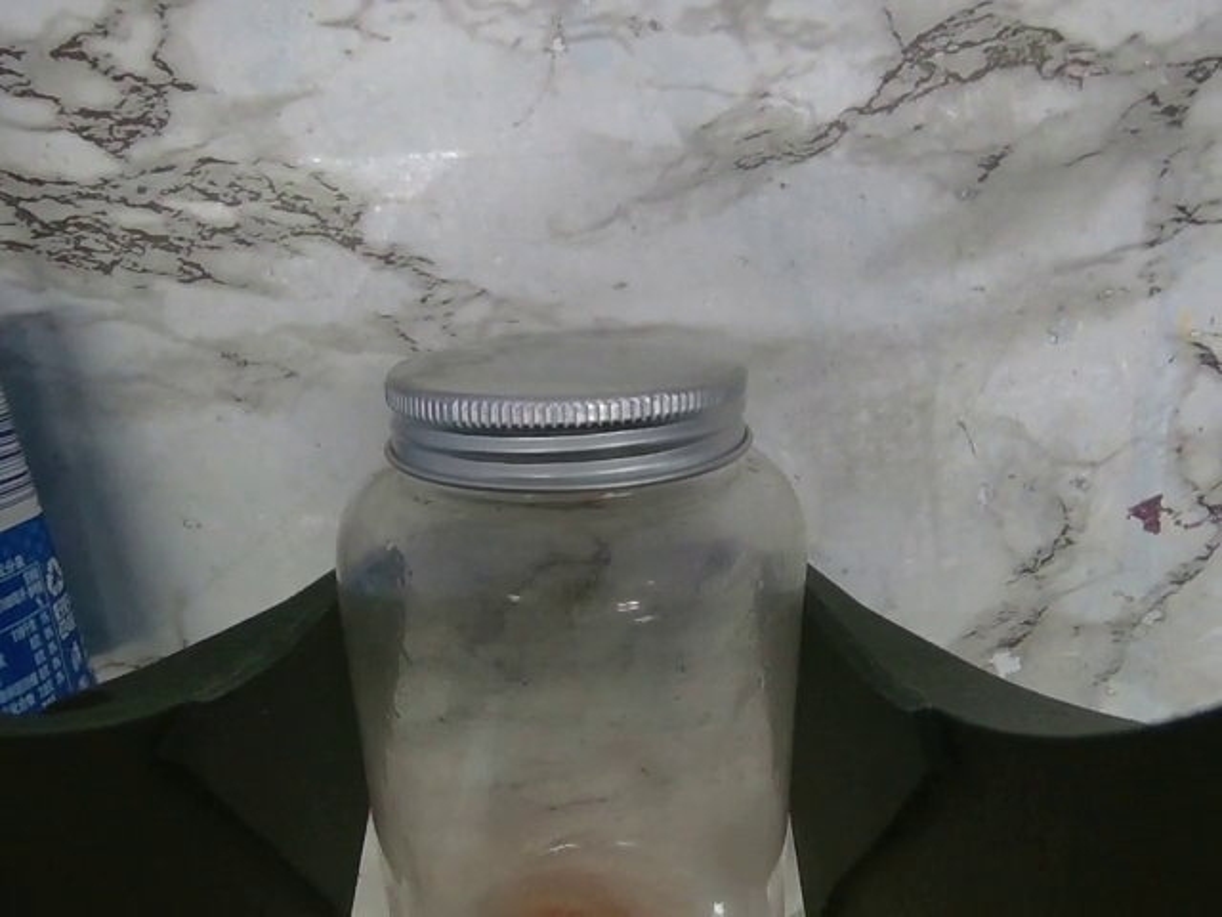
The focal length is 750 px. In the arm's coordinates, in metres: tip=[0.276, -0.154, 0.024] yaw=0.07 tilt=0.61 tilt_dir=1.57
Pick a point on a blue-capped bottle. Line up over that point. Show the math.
Blue-capped bottle: at (44, 667)
Spot straight below the gripper: (582, 543)
Error right in the image ≈ -0.095 m
Error up in the image ≈ -0.012 m
Image right, in the arm's axes = (cos(yaw), sin(yaw)) = (cos(0.07), sin(0.07)) = (0.998, 0.070)
Image up, in the arm's axes = (-sin(yaw), cos(yaw)) = (-0.070, 0.998)
Move = error right × image right + error up × image up = -0.095 × (0.998, 0.070) + (-0.012) × (-0.070, 0.998) = (-0.094, -0.019) m
New position = tip + move = (0.276, -0.154) + (-0.094, -0.019) = (0.182, -0.173) m
Length of the move = √((-0.094)² + (-0.019)²) = 0.096 m
Already lined up (within 0.02 m)? 0.096 ≥ 0.02, so no
